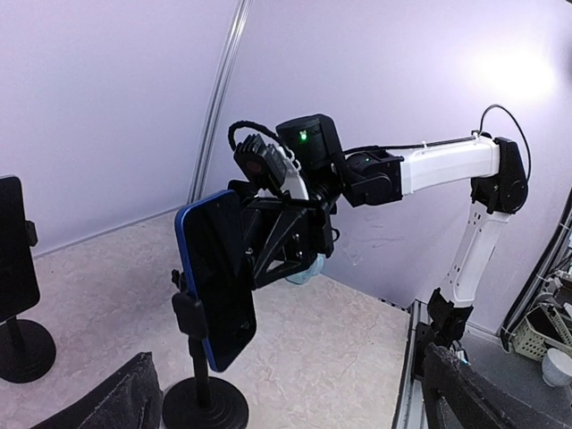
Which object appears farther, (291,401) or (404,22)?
(404,22)

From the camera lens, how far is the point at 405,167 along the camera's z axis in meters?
0.368

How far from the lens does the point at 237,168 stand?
919 mm

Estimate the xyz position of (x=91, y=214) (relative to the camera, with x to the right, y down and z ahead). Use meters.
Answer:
(-0.453, -0.001, 0.637)

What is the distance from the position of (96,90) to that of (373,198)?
1.844 ft

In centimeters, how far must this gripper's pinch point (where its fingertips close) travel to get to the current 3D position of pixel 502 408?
6.5

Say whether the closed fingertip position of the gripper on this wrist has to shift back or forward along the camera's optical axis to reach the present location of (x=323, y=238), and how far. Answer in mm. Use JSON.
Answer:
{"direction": "forward", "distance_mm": 221}

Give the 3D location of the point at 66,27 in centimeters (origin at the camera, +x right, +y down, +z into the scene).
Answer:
(-39.2, -33.4, 39.4)

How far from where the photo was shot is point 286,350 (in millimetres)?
513

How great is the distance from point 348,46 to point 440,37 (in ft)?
0.772

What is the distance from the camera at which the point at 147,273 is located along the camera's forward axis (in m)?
0.587

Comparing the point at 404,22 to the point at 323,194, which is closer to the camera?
the point at 323,194

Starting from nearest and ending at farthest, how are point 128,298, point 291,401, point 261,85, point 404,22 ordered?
point 291,401, point 128,298, point 404,22, point 261,85

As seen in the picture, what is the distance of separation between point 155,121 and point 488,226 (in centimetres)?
75.1

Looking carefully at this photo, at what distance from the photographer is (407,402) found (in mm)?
452

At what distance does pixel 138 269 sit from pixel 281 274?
1.390 ft

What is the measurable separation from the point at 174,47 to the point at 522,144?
87.2cm

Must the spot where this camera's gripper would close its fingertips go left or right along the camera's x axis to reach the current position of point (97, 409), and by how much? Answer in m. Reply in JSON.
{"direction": "left", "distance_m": 0.048}

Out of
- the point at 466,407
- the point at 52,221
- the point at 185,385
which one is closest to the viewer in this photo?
the point at 466,407

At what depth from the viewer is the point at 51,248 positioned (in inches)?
21.71

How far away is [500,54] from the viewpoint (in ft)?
1.867

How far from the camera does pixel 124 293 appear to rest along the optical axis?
51.2 centimetres

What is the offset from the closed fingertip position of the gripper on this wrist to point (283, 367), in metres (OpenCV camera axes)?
(-0.007, 0.198, 0.381)

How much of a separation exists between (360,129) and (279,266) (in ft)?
1.827

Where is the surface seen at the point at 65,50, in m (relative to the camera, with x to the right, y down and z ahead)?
(-0.399, -0.297, 0.417)

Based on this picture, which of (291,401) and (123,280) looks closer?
(291,401)

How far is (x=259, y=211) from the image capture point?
0.317 metres
